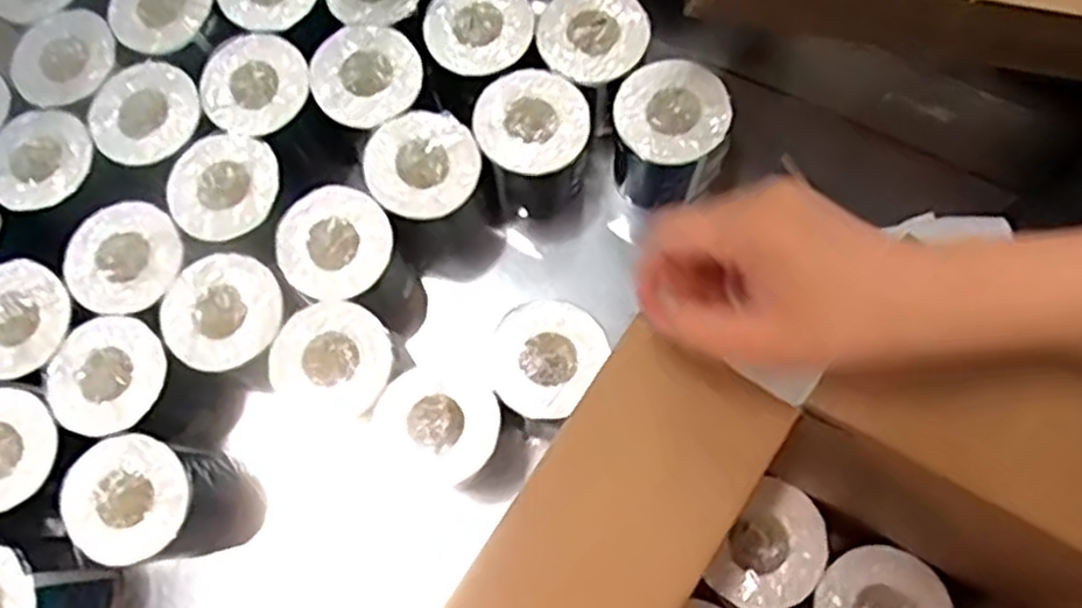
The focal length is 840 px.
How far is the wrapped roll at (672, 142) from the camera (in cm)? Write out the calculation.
Edge pixels: (673, 58), (673, 202)
Real size: about 12.5 cm
Apparent size = 202 - 58 = 144 px
Distance from the camera = focal length * real size / apparent size = 840 * 12.5 / 144 = 72.9 cm
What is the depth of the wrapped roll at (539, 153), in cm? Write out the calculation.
Edge pixels: (531, 68), (532, 217)
Real size: about 13.4 cm
Apparent size = sqrt((532 - 531)^2 + (217 - 68)^2) = 149 px
Distance from the camera = focal length * real size / apparent size = 840 * 13.4 / 149 = 75.5 cm
